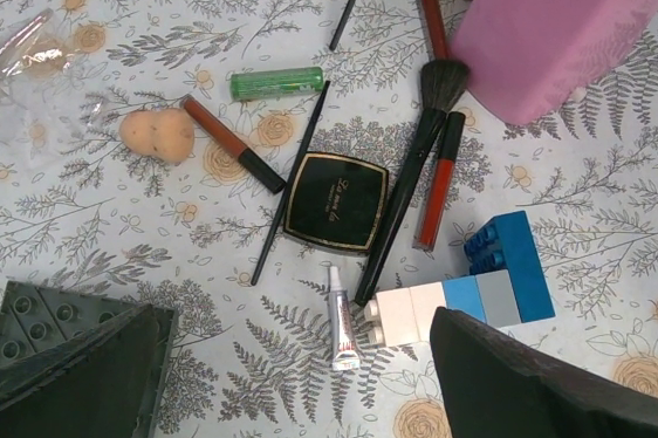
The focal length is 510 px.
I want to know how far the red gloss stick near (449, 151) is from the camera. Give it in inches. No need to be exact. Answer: Roughly 14 inches.
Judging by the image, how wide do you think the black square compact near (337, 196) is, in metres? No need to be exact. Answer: Roughly 0.06 metres.
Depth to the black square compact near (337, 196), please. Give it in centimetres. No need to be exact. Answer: Roughly 35 centimetres.
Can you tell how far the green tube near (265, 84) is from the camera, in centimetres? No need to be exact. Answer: Roughly 37 centimetres.
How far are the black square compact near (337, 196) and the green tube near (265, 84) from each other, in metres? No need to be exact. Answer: Roughly 0.10 metres.
